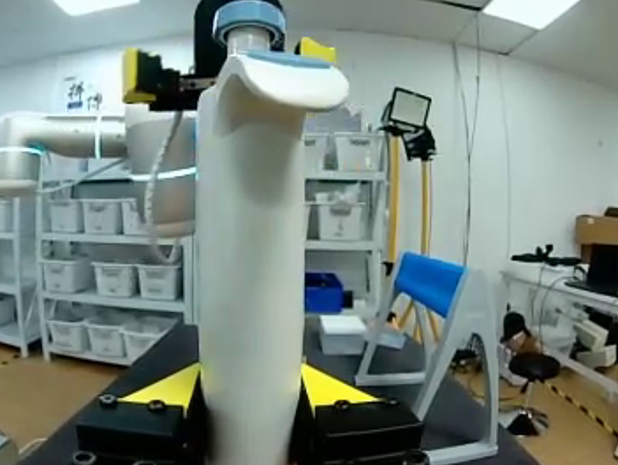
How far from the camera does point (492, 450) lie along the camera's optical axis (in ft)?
1.350

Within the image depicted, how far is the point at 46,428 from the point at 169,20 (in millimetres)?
2901

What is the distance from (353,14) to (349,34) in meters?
0.253

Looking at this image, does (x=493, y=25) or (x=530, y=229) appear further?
(x=530, y=229)

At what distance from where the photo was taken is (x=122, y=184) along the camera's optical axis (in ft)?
8.419

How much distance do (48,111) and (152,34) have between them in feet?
3.823

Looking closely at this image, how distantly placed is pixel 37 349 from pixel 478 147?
3944mm

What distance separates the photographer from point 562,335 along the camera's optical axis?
2.354 m

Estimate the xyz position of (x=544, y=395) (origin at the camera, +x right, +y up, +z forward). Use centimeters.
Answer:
(163.5, -106.1, 195.7)

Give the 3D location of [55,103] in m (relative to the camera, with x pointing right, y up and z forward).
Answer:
(-2.189, 1.172, 2.575)

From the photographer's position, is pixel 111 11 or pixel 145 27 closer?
pixel 111 11

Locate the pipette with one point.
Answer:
(249, 333)

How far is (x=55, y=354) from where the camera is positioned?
2.251 m

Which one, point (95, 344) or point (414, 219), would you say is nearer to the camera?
point (95, 344)

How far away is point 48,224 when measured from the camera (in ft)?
7.546

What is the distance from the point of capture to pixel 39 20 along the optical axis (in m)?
1.966

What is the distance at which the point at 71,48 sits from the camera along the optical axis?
2527 millimetres

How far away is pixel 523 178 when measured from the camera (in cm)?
284.6
